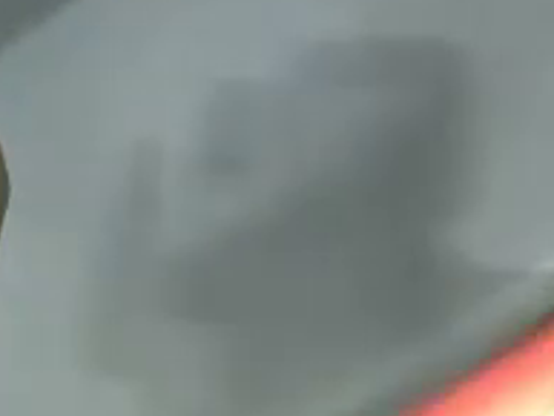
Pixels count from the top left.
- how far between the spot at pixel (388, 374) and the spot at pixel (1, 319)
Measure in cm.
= 10.4
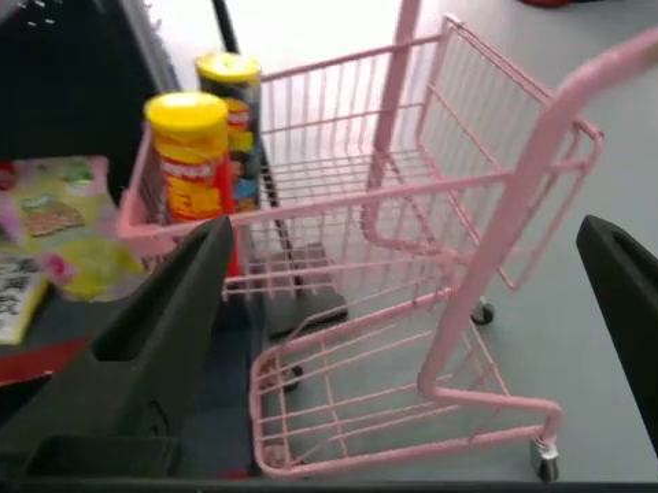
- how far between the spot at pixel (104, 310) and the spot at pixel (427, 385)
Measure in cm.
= 47.0
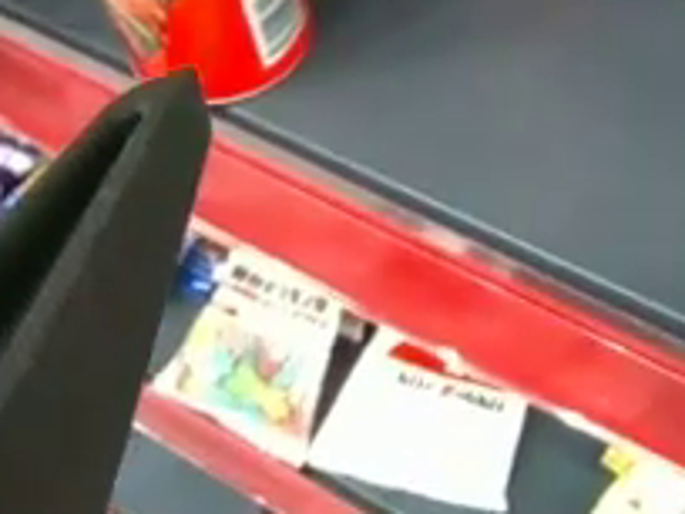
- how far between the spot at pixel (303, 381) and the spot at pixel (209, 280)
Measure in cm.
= 11.8
